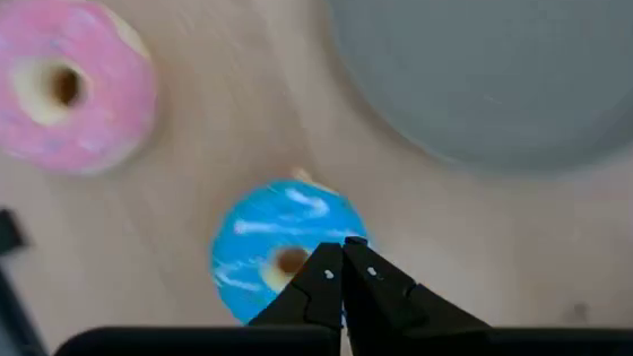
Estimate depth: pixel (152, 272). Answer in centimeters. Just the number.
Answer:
20.4
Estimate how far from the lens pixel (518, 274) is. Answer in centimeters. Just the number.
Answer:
21.1
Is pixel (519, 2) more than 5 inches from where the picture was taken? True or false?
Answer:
true
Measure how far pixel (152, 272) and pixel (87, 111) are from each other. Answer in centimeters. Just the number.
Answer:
9.4
